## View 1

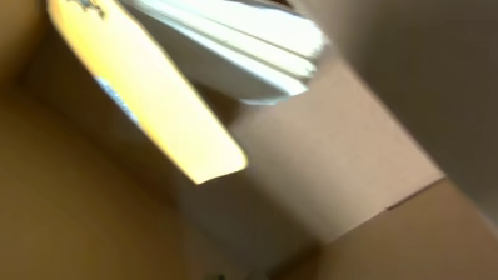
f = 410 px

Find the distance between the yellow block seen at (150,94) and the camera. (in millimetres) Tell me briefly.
Looks like 124 mm.
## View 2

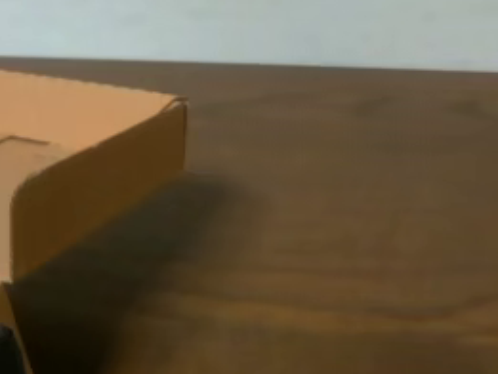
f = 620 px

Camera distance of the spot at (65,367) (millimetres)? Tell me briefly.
Close to 319 mm.
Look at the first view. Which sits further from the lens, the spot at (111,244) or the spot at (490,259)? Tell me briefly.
Looks like the spot at (111,244).
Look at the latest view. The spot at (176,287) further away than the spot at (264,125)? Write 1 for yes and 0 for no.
0
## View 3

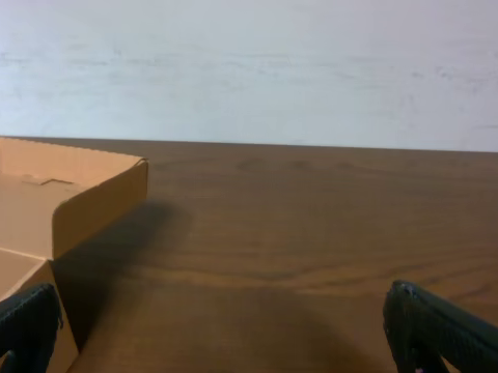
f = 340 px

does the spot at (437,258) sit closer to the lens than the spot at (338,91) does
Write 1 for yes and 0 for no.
1
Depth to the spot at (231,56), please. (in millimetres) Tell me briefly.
About 547 mm.
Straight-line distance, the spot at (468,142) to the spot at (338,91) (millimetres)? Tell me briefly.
Approximately 250 mm.
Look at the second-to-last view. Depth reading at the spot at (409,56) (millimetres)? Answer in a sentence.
I'd estimate 589 mm.
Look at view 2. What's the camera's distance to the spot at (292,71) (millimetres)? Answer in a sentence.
The spot at (292,71) sits about 603 mm away.
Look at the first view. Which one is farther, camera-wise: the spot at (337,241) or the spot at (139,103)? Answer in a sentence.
The farther one is the spot at (337,241).
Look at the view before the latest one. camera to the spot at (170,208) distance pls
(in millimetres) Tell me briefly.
424 mm, roughly.
